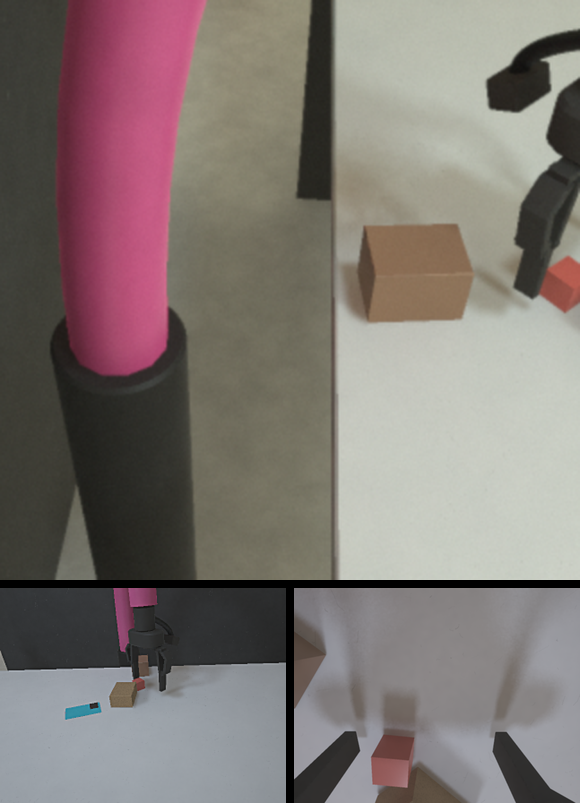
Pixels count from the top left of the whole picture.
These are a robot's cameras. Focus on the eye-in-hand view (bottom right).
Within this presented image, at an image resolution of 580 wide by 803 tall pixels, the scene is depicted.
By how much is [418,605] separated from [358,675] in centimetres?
6.2

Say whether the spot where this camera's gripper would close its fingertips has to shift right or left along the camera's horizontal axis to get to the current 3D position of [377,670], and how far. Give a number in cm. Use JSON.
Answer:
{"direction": "left", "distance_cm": 3.3}

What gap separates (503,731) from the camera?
12.7 cm

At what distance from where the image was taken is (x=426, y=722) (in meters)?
0.125

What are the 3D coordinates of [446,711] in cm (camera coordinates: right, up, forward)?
(0.7, -1.2, 12.1)

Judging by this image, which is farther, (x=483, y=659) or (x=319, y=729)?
(x=319, y=729)

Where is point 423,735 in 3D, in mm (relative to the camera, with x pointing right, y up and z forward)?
(-11, -32, 129)

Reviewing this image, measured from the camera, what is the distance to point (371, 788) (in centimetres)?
15.2

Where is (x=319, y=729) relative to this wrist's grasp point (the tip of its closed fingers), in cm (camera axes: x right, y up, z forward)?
(-8.7, 0.6, 1.3)

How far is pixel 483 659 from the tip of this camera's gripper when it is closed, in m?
0.070

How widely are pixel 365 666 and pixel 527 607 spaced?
10.9 centimetres

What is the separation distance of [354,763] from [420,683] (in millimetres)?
96

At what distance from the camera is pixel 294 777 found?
148 millimetres

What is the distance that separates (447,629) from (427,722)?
0.069 metres

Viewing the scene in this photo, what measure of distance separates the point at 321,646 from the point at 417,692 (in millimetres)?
69

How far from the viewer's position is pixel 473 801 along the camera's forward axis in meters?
0.157

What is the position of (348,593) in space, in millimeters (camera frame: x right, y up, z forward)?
(-52, 60, 94)

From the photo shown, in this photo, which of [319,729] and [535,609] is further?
[319,729]

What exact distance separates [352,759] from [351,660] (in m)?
0.068

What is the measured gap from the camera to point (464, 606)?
9.5cm

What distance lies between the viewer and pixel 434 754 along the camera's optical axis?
13.6cm

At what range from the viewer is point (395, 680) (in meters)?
0.113

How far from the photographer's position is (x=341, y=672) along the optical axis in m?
0.111
